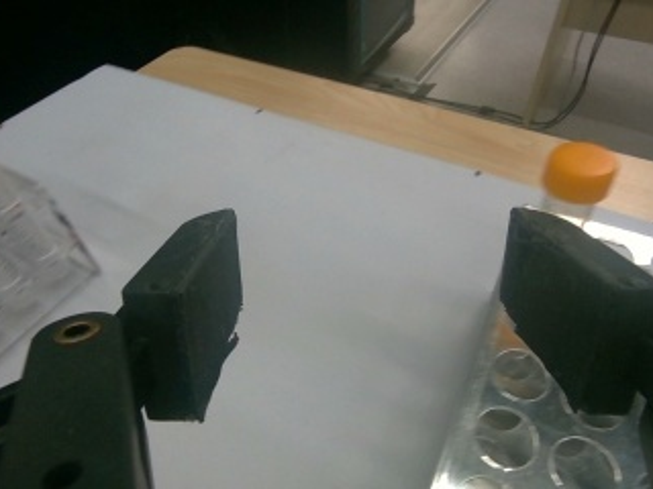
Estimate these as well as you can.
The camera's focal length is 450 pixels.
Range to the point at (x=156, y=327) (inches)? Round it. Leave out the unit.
3
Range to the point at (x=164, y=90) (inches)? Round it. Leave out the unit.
17
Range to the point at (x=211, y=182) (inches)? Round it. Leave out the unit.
13
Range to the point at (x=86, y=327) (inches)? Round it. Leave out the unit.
3
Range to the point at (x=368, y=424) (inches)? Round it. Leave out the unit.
8
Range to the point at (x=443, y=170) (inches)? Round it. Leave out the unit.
13
